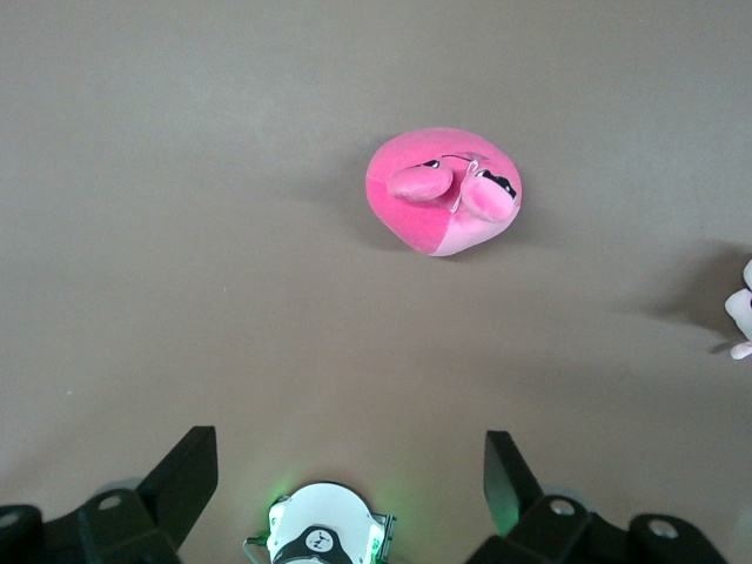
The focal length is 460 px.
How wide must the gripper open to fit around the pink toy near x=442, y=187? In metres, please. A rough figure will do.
Roughly 0.16 metres
